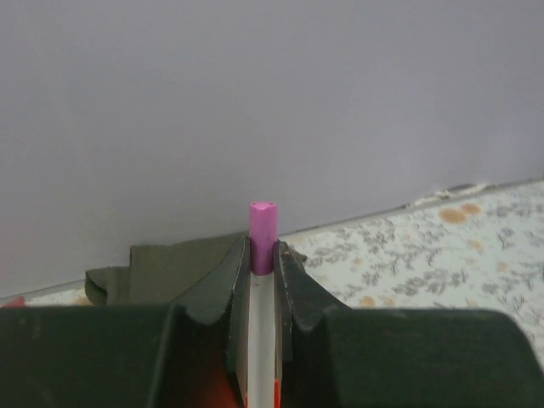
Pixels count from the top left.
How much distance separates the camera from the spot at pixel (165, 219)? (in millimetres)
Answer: approximately 491 millimetres
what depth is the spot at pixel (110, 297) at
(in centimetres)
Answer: approximately 40 centimetres
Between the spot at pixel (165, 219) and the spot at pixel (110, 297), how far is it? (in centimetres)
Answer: approximately 13 centimetres
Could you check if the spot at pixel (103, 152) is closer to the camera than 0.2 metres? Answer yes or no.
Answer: no
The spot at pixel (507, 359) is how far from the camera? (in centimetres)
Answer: approximately 3 centimetres
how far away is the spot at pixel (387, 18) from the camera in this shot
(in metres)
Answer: approximately 0.41 metres
